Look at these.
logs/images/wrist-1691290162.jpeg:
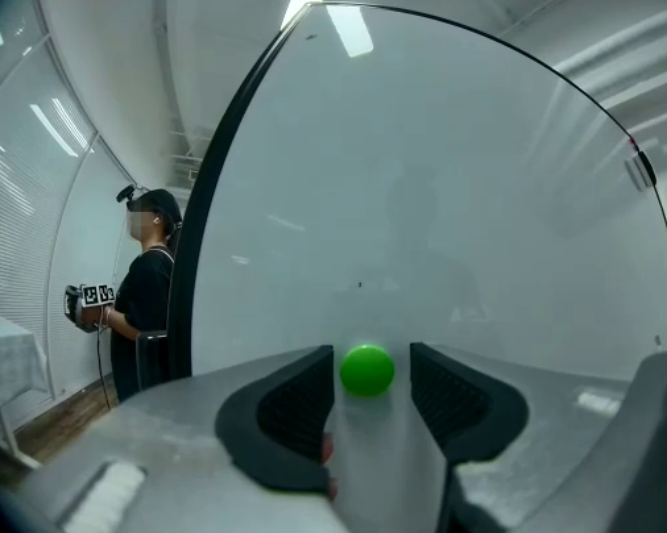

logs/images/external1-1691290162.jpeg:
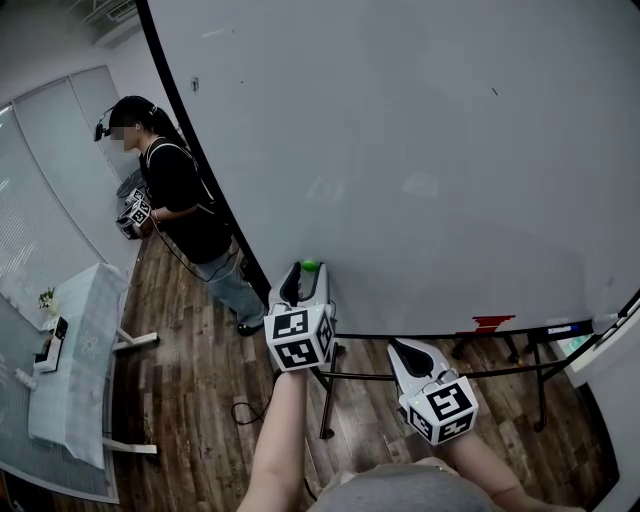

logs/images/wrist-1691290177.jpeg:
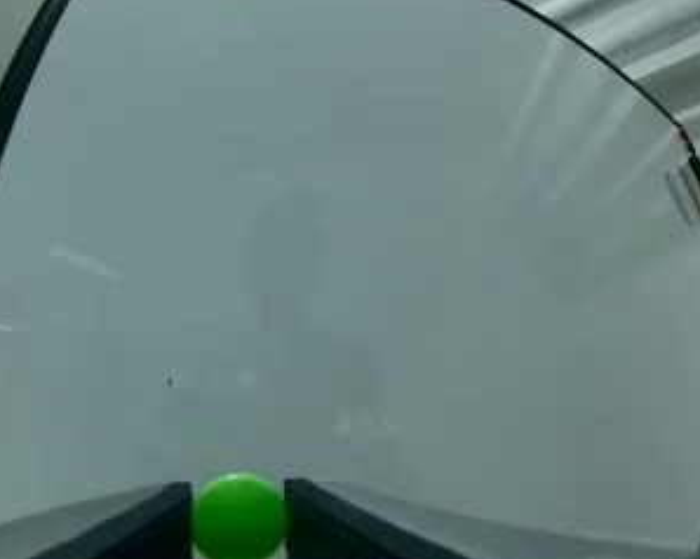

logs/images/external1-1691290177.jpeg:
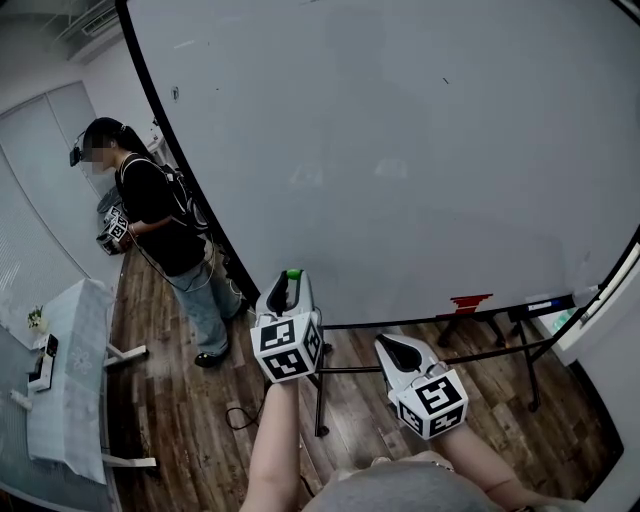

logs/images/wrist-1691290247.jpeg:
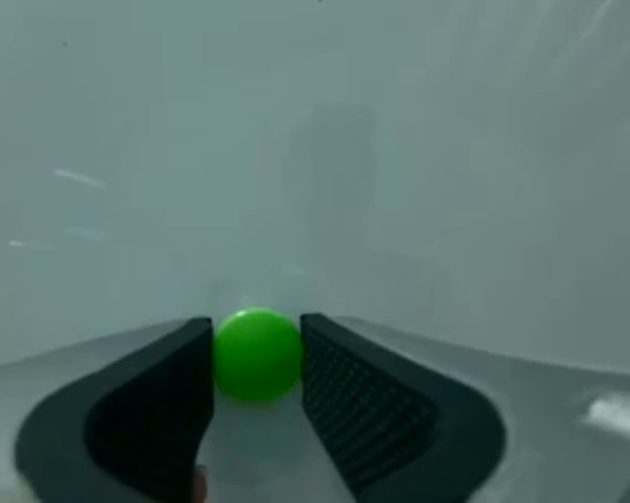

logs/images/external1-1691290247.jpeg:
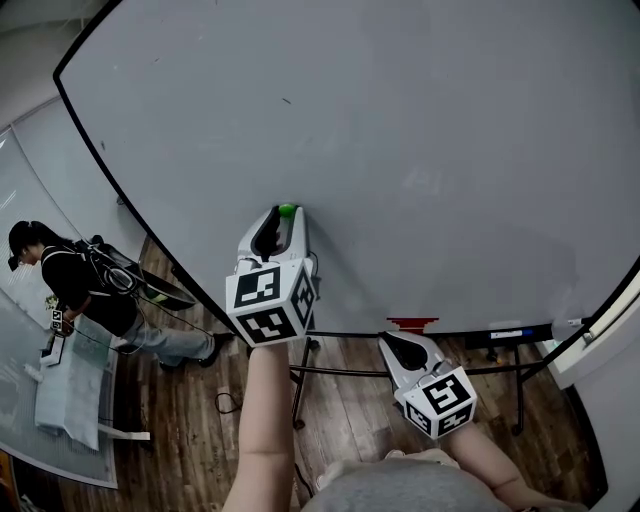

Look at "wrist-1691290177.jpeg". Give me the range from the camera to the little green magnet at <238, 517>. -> Measured from the camera, the little green magnet at <238, 517> is 8.8 cm away.
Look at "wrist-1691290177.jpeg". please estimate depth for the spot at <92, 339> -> Looking through the camera, the spot at <92, 339> is about 13.4 cm away.
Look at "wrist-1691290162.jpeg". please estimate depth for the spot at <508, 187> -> From where the picture was taken, the spot at <508, 187> is about 11.0 cm away.
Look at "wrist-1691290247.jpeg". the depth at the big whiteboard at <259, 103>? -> The big whiteboard at <259, 103> is at a depth of 13.1 cm.
